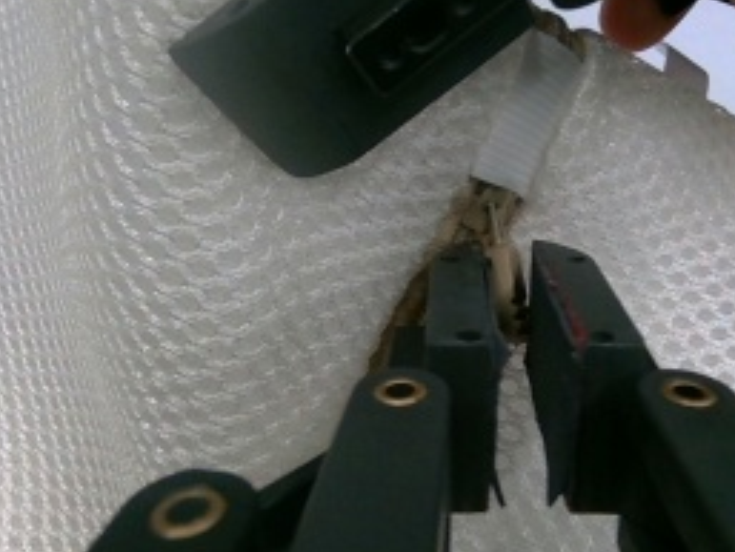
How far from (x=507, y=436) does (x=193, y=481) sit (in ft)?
0.172

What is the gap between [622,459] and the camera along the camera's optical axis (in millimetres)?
72

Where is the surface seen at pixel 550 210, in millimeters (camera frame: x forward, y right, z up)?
(118, 36, 13)

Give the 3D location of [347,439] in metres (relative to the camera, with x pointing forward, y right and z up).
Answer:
(0.063, -0.002, -0.016)

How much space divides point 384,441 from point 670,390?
0.105 ft

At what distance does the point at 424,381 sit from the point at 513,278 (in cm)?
3.3

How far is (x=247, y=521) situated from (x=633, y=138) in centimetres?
9.9

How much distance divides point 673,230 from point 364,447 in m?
0.085

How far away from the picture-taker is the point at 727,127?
0.379ft

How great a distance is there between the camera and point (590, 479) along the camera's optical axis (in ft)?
0.240

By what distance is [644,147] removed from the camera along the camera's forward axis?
0.116m

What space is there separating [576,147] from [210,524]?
0.306 ft

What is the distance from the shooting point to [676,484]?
5.5 cm

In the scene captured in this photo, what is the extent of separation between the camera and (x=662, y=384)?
6.6cm

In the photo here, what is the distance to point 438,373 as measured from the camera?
74 millimetres

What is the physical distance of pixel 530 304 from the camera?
0.094 m

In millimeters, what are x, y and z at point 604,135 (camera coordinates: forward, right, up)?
(116, 46, 27)

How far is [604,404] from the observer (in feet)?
0.234
